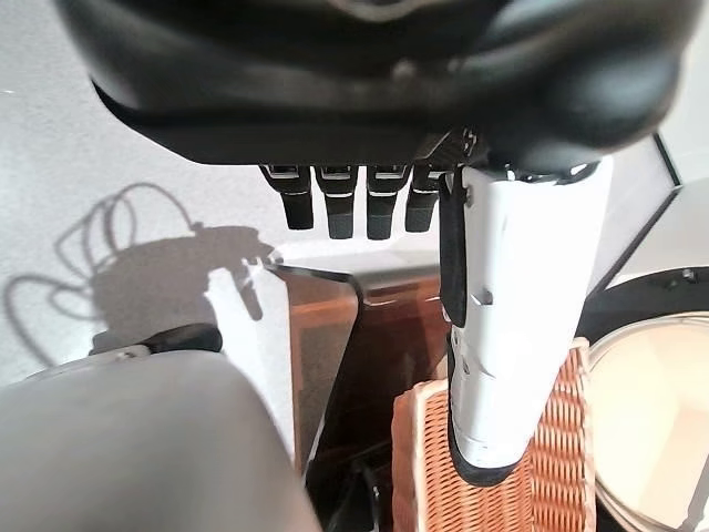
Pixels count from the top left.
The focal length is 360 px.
Prompt: which of the spot at (74, 196) and the spot at (421, 244) does the camera see from farther away
1. the spot at (74, 196)
2. the spot at (421, 244)
Response: 2

Prompt: Depth to the spot at (309, 345), please.
1. 66.0 centimeters
2. 22.4 centimeters
3. 113.2 centimeters
4. 38.4 centimeters
Response: 1

Prompt: From where this photo was taken, how far away is the spot at (141, 316)?
1. 177.0 centimeters
2. 54.4 centimeters
3. 80.6 centimeters
4. 119.4 centimeters
Response: 2

